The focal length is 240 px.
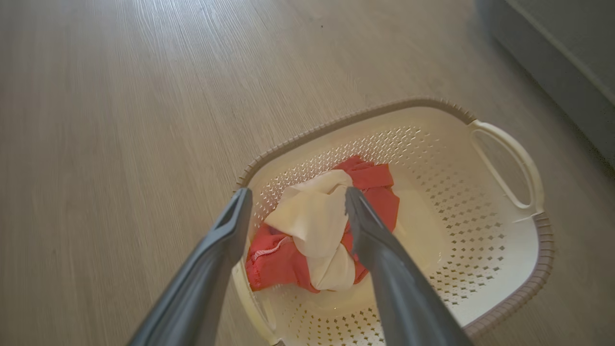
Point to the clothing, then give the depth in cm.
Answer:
(317, 216), 27.5 cm

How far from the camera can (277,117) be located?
457mm

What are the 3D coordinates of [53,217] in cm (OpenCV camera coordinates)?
(-45.9, 9.5, 40.9)

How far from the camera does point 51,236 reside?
1.304 feet

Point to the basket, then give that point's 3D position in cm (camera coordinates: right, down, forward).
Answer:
(542, 255), at (22.4, 8.5, 21.0)

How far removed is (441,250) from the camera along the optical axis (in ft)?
1.129

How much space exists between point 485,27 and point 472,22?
3.1cm

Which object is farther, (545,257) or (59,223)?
(59,223)

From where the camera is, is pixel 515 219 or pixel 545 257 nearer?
pixel 545 257

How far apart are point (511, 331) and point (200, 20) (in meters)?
0.848

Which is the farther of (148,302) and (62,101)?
(62,101)

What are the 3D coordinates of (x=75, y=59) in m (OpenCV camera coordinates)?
(-0.556, -0.257, 0.543)

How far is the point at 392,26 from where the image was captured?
0.529 m

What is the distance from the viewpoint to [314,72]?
0.491m

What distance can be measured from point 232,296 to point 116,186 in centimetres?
29.8

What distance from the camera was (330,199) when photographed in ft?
0.944

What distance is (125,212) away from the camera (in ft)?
1.334

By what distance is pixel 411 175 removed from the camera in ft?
1.248

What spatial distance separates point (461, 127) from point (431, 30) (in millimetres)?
376
